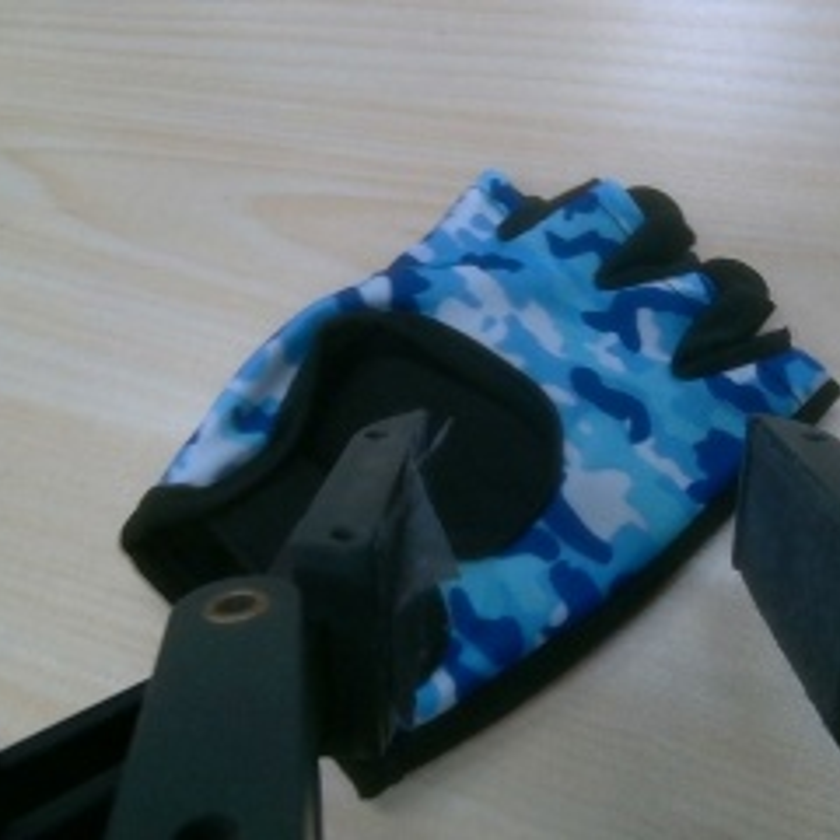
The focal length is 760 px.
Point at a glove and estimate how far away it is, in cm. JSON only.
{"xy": [551, 330], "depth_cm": 14.8}
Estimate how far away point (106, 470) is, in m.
0.166
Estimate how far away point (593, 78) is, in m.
0.195
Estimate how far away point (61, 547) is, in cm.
16.0
